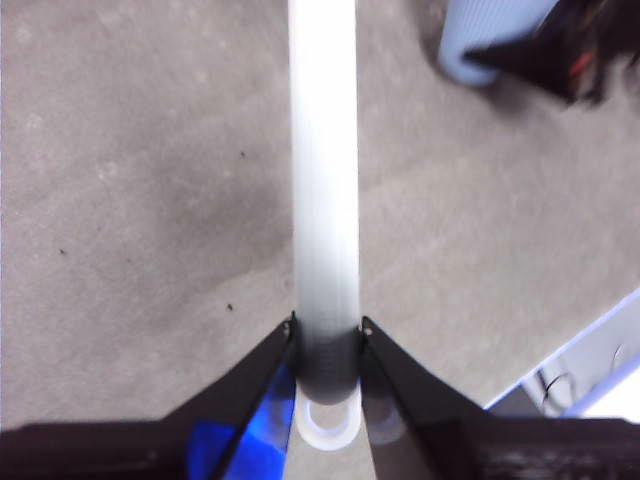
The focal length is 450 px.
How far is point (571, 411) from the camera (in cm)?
32.3
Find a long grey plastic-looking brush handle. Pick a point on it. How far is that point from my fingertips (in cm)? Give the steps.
Where the fingertips would meet: pixel (327, 332), depth ≈ 13.3 cm
Long grey plastic-looking brush handle: pixel (322, 180), depth ≈ 11.3 cm
Ahead = object depth − fingertip depth = 11.3 − 13.3 = -2.0 cm
Right of the fingertips ≈ -0.1 cm
Down from the fingertips ≈ -4.2 cm
Distance = √(ahead² + right² + down²) = √((-2.0)² + (-0.1)² + (-4.2)²) = 4.7 cm
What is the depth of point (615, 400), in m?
0.323
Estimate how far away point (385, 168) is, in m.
0.363
